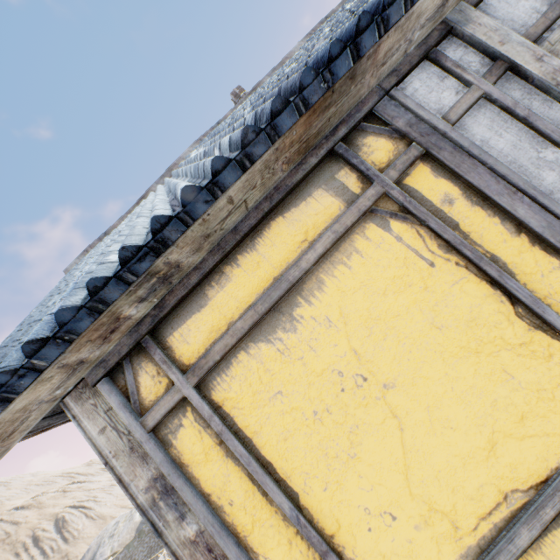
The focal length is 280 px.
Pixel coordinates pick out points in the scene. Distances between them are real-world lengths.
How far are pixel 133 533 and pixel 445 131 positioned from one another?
4536cm

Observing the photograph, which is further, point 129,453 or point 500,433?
point 129,453

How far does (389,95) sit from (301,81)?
3.14 ft

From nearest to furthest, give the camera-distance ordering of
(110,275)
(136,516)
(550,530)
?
1. (110,275)
2. (550,530)
3. (136,516)

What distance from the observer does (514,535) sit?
1418 millimetres

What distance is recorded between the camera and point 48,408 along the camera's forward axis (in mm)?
1599

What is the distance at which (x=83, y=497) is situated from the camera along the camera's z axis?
56812mm

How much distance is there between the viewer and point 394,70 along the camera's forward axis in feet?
6.17

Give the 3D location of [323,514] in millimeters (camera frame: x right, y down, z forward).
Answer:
(240, 1299, 1554)

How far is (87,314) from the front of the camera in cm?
126

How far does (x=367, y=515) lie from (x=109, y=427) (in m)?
1.60

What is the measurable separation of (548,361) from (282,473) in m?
1.62

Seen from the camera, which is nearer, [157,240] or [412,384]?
[157,240]

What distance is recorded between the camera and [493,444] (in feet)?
4.98

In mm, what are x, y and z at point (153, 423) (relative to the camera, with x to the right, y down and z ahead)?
(-768, 869, 1701)

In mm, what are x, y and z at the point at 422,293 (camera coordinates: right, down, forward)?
(853, 81, 1681)

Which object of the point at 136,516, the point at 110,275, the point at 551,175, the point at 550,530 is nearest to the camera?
the point at 110,275

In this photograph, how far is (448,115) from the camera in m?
1.81

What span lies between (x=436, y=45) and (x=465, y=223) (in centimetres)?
125

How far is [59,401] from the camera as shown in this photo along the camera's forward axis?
180 cm

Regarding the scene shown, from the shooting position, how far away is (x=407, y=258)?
1.72 meters

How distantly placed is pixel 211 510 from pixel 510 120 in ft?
9.86

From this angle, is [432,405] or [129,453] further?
[129,453]
